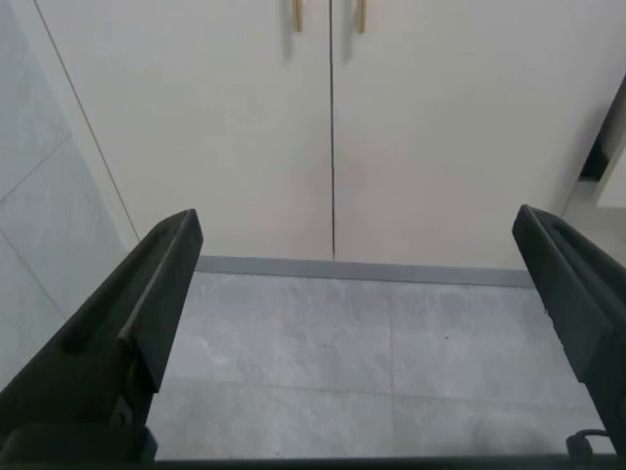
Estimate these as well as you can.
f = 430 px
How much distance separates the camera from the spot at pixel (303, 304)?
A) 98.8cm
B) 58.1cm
A)

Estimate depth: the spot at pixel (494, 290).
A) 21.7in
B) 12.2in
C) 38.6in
C)

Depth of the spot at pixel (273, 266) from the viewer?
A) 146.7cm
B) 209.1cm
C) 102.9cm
C)

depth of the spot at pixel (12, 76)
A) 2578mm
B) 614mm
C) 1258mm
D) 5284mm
B)

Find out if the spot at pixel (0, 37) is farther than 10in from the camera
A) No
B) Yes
B)

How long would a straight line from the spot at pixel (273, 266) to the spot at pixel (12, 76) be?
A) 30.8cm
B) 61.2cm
B)

